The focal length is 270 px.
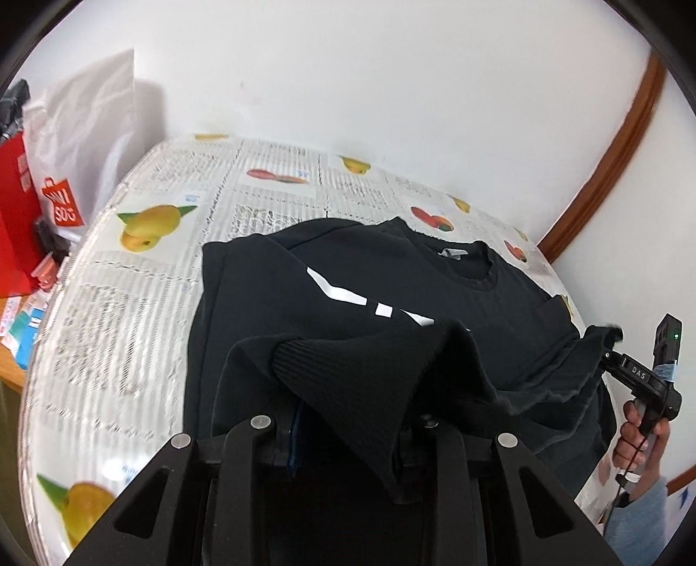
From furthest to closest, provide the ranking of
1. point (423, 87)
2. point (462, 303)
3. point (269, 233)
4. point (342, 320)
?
point (423, 87)
point (462, 303)
point (269, 233)
point (342, 320)

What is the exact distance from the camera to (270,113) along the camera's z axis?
1.100 feet

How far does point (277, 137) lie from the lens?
0.372 metres

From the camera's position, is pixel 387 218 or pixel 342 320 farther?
pixel 387 218

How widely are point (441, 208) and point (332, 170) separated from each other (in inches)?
8.22

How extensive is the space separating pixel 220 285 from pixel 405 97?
0.410 metres

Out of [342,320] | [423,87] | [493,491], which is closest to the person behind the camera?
[493,491]

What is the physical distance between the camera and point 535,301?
0.348 meters

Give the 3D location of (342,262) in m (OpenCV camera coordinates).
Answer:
(-0.002, -0.035, 0.239)

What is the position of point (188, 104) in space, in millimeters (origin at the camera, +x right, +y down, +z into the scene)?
(-248, -314, 282)

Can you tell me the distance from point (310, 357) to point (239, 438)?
40 millimetres

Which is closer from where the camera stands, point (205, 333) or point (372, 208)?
point (205, 333)

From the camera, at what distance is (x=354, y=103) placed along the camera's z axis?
0.344m

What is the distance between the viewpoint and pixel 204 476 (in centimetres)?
6.1

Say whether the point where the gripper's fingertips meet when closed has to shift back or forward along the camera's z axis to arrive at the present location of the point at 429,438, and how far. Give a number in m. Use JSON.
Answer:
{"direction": "back", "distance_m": 0.055}

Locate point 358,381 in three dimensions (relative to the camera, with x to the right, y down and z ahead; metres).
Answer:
(0.005, 0.026, 0.087)

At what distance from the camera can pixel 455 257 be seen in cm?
32.4

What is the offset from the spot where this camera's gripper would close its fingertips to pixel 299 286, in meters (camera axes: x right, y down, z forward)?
(-0.034, -0.047, 0.071)

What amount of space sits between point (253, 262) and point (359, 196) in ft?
0.709

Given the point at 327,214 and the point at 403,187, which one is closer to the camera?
the point at 327,214

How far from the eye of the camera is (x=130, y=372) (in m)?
0.127

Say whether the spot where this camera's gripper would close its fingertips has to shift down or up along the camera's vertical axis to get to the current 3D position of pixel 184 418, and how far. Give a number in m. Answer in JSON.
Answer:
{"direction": "down", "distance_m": 0.032}

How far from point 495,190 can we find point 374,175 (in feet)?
1.034

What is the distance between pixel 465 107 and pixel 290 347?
0.505m

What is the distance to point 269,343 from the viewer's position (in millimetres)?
109

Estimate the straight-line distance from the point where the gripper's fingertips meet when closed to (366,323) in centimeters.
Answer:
7.8

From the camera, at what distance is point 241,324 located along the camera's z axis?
0.164 meters
